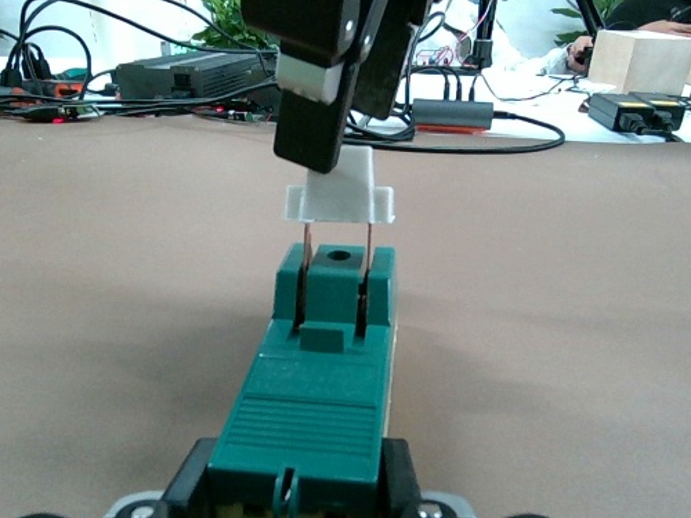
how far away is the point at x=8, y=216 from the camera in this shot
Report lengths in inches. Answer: 14.3 inches.
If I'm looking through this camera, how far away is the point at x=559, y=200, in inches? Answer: 15.9 inches.
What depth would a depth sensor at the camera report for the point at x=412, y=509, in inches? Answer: 4.5 inches.
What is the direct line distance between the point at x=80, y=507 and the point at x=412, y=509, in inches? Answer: 4.0 inches.
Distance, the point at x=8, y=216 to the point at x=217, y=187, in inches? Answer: 5.7 inches.
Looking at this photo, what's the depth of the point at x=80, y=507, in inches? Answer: 6.0 inches.
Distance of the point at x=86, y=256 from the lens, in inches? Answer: 12.1 inches.
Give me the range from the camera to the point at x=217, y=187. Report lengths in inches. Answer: 16.7 inches.
